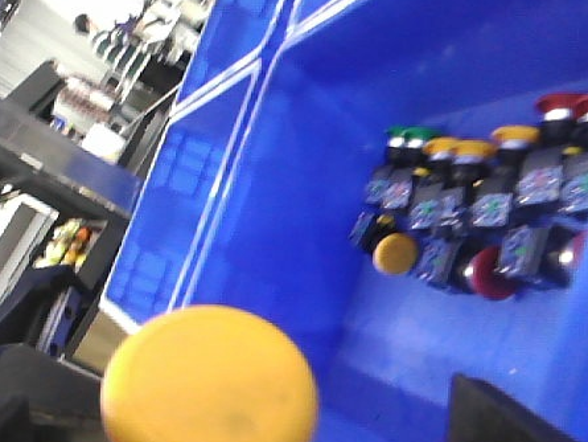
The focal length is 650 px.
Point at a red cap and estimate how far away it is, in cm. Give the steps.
Position in the image: (489, 285)
Edge pixels: (479, 253), (500, 300)
Size in pixels = √((500 - 479)² + (300 - 253)²) = 51 px
Actual size ≈ 3.4 cm
Distance from the camera = focal length · actual size / size in pixels = 650 · 3.4 / 51 = 43.3 cm
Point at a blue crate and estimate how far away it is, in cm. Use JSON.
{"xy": [448, 43], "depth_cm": 47.1}
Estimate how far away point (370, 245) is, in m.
0.602
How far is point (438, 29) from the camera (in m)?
0.459
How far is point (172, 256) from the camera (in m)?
0.998
